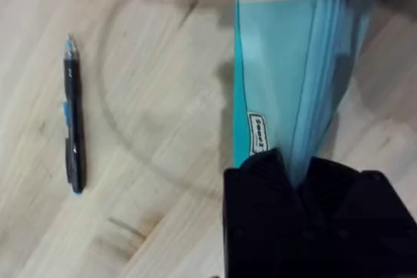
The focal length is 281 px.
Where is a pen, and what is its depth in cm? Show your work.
Position in the image: (73, 123)
Opposite edges: (68, 35), (78, 193)
Size in the image = sqrt((78 - 68)^2 + (193 - 35)^2) = 158 px
True size ≈ 14.6 cm
Depth = focal length * true size / size in the image = 281 * 14.6 / 158 = 26.0 cm
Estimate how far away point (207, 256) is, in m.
0.31
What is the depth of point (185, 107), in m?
0.26
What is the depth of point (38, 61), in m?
0.25
